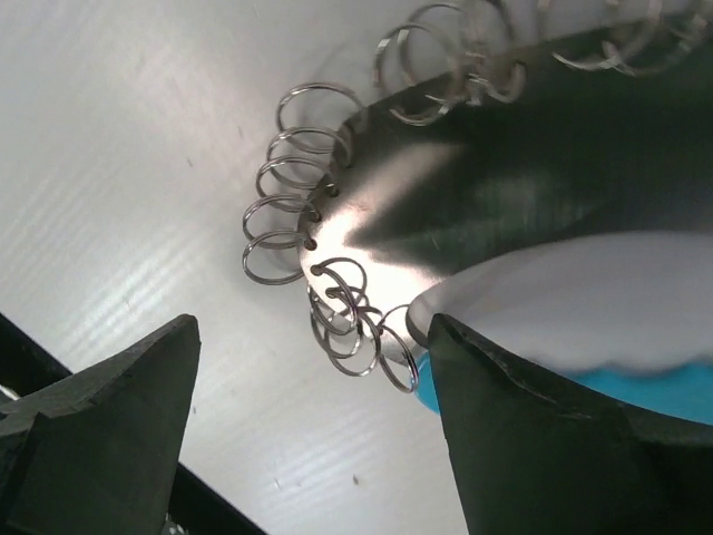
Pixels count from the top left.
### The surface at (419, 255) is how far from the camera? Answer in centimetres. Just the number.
14.1

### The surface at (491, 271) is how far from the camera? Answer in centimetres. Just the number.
14.0

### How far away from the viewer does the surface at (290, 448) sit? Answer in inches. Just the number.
7.8

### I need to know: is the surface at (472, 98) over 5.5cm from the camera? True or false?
True

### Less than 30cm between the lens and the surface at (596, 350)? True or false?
True

